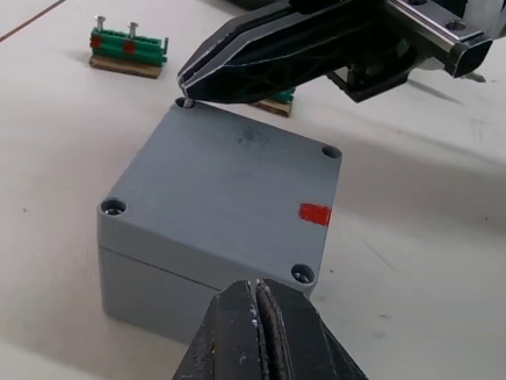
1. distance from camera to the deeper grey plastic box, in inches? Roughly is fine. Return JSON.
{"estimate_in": 6}
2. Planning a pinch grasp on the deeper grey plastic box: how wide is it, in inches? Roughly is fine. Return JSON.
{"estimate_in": 3}
